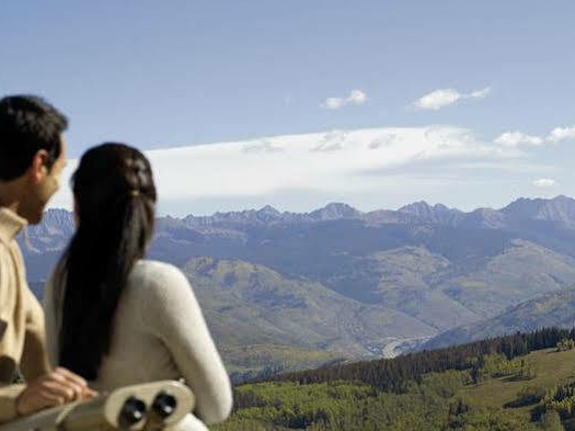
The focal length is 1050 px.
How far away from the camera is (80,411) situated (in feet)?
7.30

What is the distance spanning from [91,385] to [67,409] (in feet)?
1.76

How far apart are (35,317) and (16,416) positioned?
0.53 meters

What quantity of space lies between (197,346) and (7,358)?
50cm

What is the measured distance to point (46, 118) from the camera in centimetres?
269

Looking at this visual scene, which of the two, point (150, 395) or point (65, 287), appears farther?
point (65, 287)

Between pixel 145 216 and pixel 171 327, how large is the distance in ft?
1.00

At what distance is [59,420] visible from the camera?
225cm

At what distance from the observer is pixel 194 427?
9.07 ft

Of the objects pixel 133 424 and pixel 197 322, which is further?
pixel 197 322

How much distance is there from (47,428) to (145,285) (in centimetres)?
56

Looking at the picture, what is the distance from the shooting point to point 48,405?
2417mm

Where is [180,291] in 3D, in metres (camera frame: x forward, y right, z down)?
(2.71, -0.28, 0.20)

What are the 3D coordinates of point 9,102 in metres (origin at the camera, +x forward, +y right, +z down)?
(2.70, -0.72, -0.29)

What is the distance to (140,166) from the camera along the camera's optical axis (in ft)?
9.16

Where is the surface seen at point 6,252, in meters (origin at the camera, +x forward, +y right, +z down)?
(2.74, -0.74, 0.10)

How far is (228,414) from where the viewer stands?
2.74 metres

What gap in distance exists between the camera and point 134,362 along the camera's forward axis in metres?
2.77

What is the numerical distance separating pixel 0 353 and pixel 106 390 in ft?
0.96

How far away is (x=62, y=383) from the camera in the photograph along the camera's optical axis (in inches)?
96.2

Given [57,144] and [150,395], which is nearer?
[150,395]
